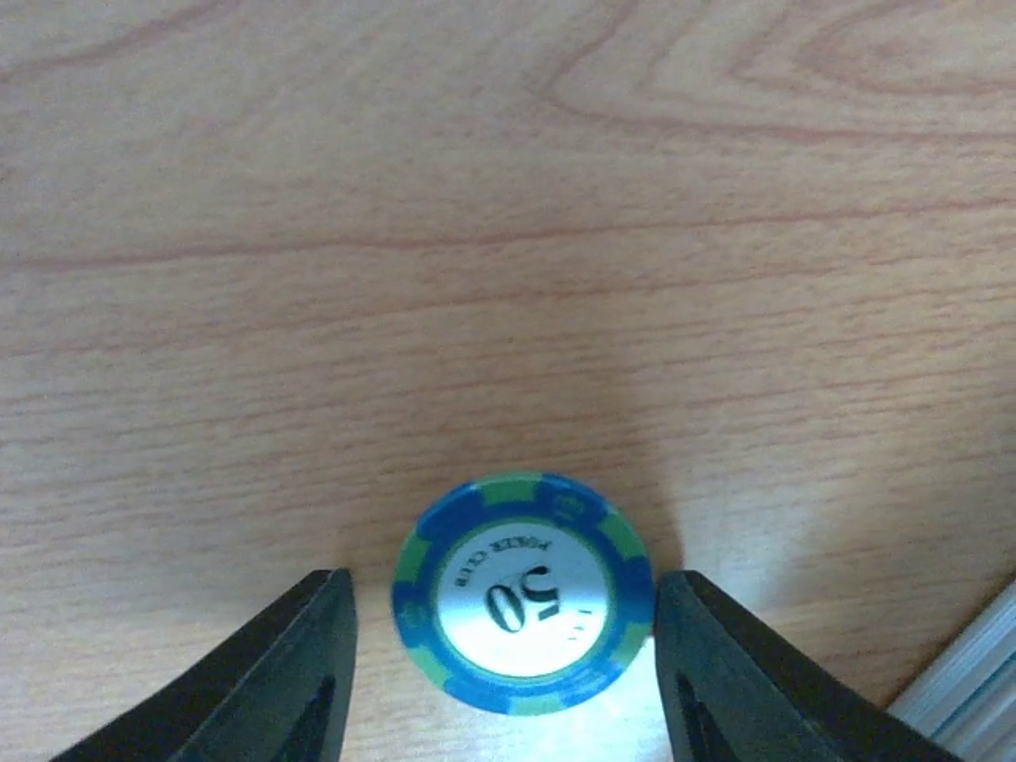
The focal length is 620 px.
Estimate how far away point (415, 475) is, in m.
0.09
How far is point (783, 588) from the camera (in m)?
0.10
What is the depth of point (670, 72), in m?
0.08
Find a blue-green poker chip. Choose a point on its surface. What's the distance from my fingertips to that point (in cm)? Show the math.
Where the fingertips would meet: pixel (506, 607), depth ≈ 9.5 cm
Blue-green poker chip: pixel (524, 591), depth ≈ 9.0 cm
Ahead = object depth - fingertip depth = 9.0 - 9.5 = -0.5 cm
Right of the fingertips ≈ 0.3 cm
Down from the fingertips ≈ -0.4 cm
Distance = √(ahead² + right² + down²) = √((-0.5)² + 0.3² + (-0.4)²) = 0.7 cm
